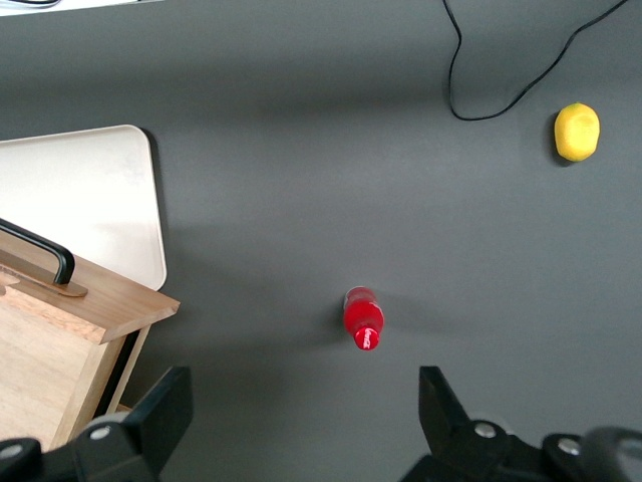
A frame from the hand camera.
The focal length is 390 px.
From where this photo was taken, how far away is the surface at (537, 289)?
Options: 60.1 cm | 126.8 cm | 28.5 cm
60.1 cm
For this image, determine the depth of the surface at (114, 453).
Options: 5.8 cm | 14.6 cm | 9.2 cm
9.2 cm
What's the camera's distance to the surface at (315, 46)?
Options: 35.7 cm | 21.6 cm | 59.1 cm | 13.1 cm
59.1 cm
Distance of the surface at (614, 146) from the lens?
Options: 33.9 cm | 58.4 cm
58.4 cm
